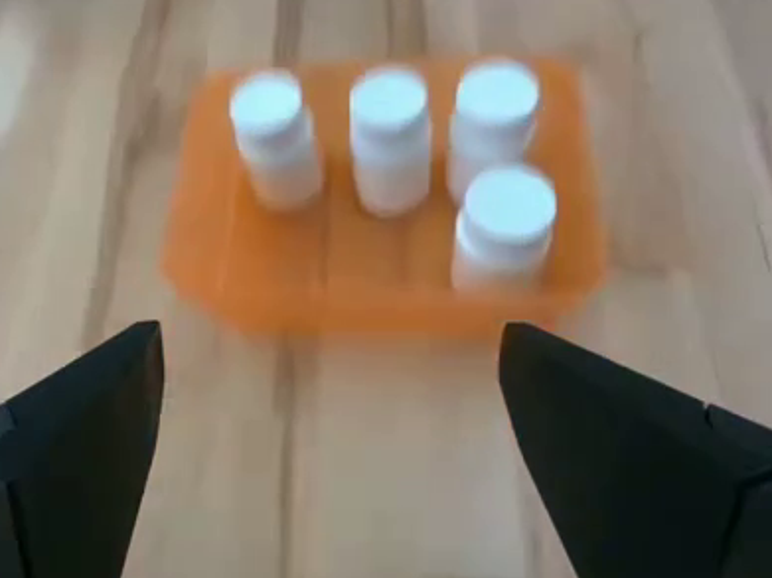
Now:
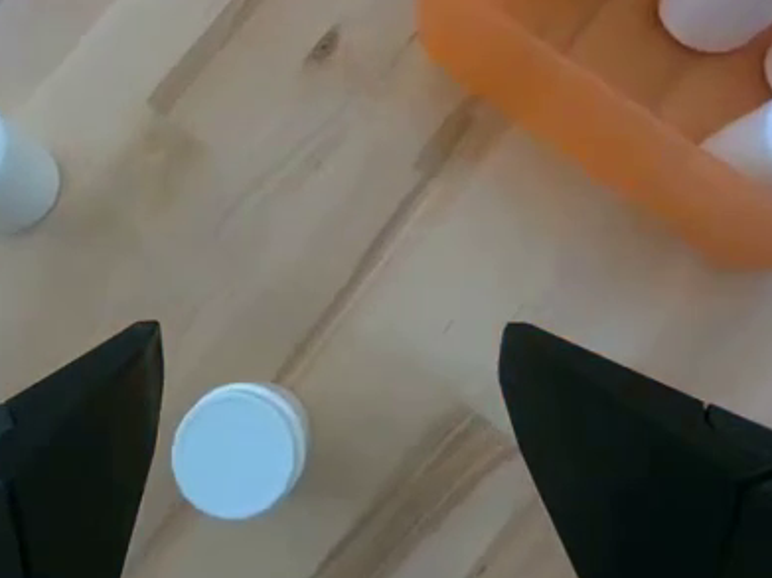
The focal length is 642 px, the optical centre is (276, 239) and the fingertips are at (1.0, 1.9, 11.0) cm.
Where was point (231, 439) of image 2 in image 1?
out of view
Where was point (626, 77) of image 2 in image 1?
[377, 257]
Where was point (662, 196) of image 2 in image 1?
[450, 323]
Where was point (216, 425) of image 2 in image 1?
out of view
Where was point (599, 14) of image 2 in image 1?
[331, 232]
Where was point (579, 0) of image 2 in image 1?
[313, 232]
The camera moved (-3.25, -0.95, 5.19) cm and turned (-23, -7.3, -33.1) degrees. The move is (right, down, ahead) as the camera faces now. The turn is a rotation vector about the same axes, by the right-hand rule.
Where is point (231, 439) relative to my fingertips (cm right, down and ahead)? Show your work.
Match in image 1: out of view, so can't triangulate
Depth ≈ 19.8 cm
Right of the camera = (x − centre x) × depth / focal length = (231 − 276) × 19.8 / 642 = -1.4 cm
Down from the camera = (y − centre y) × depth / focal length = (439 − 239) × 19.8 / 642 = 6.2 cm
Offset = (right, down, depth) − fingertips = (-1.4, 6.2, 19.8) − (1.0, 1.9, 11.0) = (-2.4, 4.3, 8.8) cm
Is that point where the fingertips would close? no
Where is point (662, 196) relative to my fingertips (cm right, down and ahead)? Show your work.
Match in image 1: (450, 323)
Lens distortion: small
With the camera's turn undone = (450, 323) rotated by (23, 7.3, 33.1) degrees = (533, 184)
Shift in x = 533 − 662 = -129 px
Pixels from centre = 533 − 276 = 257 px
Depth = (focal length × move right − pixels from centre × move ahead) / shift = (642 × (-3.25) − 257 × 5.19) / (-129) = (-2086.5 − 1333.83) / (-129) = -3420.33 / (-129) = 26.5 cm
Right of the camera ≈ 16.1 cm
Down from the camera ≈ -1.8 cm
Offset = (right, down, depth) − fingertips = (16.1, -1.8, 26.5) − (1.0, 1.9, 11.0) = (15.1, -3.7, 15.5) cm
Is that point where the fingertips would close? no
